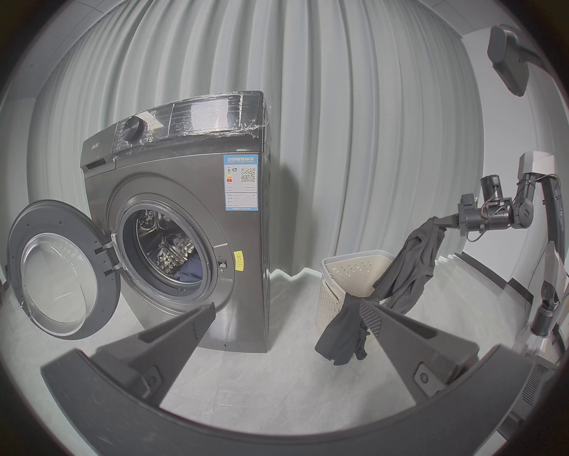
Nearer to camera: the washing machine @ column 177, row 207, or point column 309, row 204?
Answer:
washing machine @ column 177, row 207
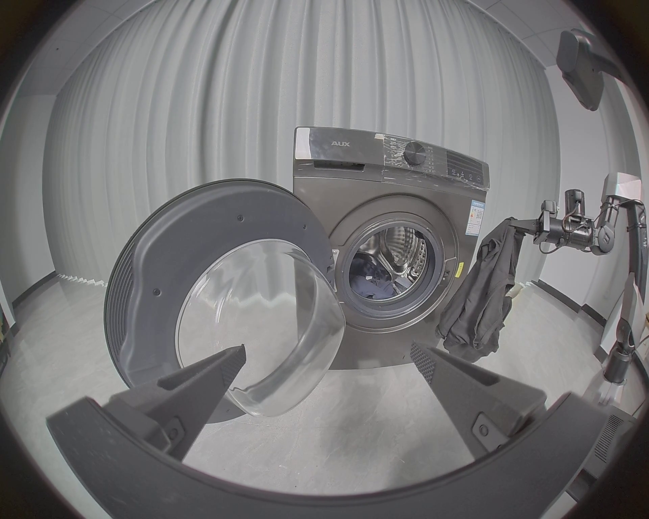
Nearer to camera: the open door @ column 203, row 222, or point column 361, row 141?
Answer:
open door @ column 203, row 222
